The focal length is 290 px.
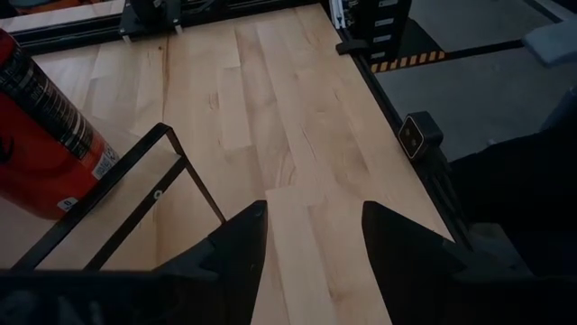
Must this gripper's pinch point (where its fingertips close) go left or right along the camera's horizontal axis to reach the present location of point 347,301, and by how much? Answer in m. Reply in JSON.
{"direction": "right", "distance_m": 0.047}

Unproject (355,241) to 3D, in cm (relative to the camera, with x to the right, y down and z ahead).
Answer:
(7.3, 8.5, 32.7)

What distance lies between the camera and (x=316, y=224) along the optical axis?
34.2cm

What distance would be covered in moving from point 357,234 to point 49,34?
2.432 feet

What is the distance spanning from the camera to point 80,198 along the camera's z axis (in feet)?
0.608

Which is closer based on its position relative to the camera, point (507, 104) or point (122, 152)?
point (122, 152)

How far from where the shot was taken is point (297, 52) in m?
0.537

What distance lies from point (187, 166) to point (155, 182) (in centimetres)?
3.1

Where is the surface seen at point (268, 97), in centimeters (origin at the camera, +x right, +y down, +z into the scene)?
(-3.6, -11.0, 47.3)

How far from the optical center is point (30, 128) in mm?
146

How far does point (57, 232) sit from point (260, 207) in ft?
0.450

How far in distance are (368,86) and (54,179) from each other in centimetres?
42.5

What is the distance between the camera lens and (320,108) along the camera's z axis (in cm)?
45.0

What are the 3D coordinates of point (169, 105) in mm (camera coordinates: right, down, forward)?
(-200, -99, 479)

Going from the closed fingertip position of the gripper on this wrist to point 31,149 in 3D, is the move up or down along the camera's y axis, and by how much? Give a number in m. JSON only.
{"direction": "up", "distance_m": 0.027}

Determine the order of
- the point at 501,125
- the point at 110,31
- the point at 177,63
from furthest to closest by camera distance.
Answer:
the point at 501,125, the point at 110,31, the point at 177,63

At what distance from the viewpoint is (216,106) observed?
468 mm

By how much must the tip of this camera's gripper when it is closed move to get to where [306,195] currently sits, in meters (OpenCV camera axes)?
(0.009, 0.019, 0.256)

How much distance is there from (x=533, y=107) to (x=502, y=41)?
59.4cm

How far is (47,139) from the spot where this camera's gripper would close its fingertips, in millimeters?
152

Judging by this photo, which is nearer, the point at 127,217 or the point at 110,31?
the point at 127,217

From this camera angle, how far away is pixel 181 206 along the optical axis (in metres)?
0.367

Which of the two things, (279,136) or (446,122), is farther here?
(446,122)

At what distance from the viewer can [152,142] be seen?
0.639 ft

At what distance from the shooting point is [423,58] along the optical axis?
1767 millimetres

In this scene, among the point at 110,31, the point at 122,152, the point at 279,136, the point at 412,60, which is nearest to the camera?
the point at 122,152

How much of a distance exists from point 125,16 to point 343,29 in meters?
0.453
